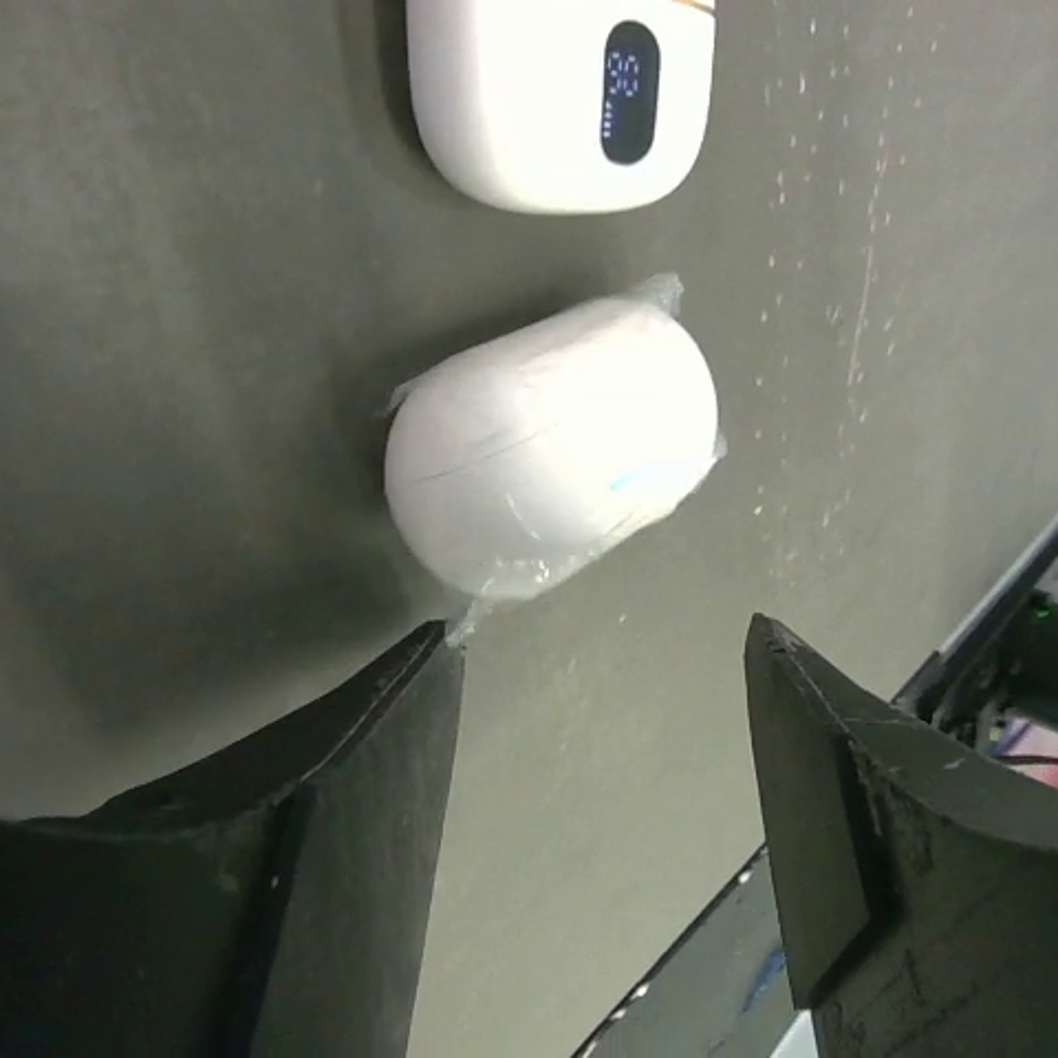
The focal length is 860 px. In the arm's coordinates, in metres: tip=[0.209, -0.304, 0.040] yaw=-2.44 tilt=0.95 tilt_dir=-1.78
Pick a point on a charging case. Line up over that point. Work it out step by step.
Charging case: at (552, 452)
Going straight down, the gripper lands at: (495, 596)
Offset right in the picture ≈ -0.011 m (measured parallel to the ground, though from here the point appears right of the landing spot)
Offset up in the picture ≈ 0.035 m
Picture right, in the arm's axes = (cos(yaw), sin(yaw)) = (cos(-2.44), sin(-2.44)) = (-0.764, -0.645)
Picture up, in the arm's axes = (-sin(yaw), cos(yaw)) = (0.645, -0.764)
Move = offset right · picture right + offset up · picture up = -0.011 · (-0.764, -0.645) + 0.035 · (0.645, -0.764) = (0.031, -0.020) m
New position = tip + move = (0.209, -0.304) + (0.031, -0.020) = (0.240, -0.324) m
Length of the move = √(0.031² + (-0.020)²) = 0.037 m
Lined up already (within 0.02 m)? 0.037 ≥ 0.02, so no
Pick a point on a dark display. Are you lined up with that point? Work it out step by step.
Dark display: at (631, 95)
Going straight down, the gripper lands at: (495, 596)
Offset right in the picture ≈ 0.006 m
Offset up in the picture ≈ 0.085 m
Picture right, in the arm's axes = (cos(yaw), sin(yaw)) = (cos(-2.44), sin(-2.44)) = (-0.764, -0.645)
Picture up, in the arm's axes = (-sin(yaw), cos(yaw)) = (0.645, -0.764)
Move = offset right · picture right + offset up · picture up = 0.006 · (-0.764, -0.645) + 0.085 · (0.645, -0.764) = (0.050, -0.069) m
New position = tip + move = (0.209, -0.304) + (0.050, -0.069) = (0.259, -0.373) m
Length of the move = √(0.050² + (-0.069)²) = 0.085 m
Lined up (within 0.02 m)? 0.085 ≥ 0.02, so no
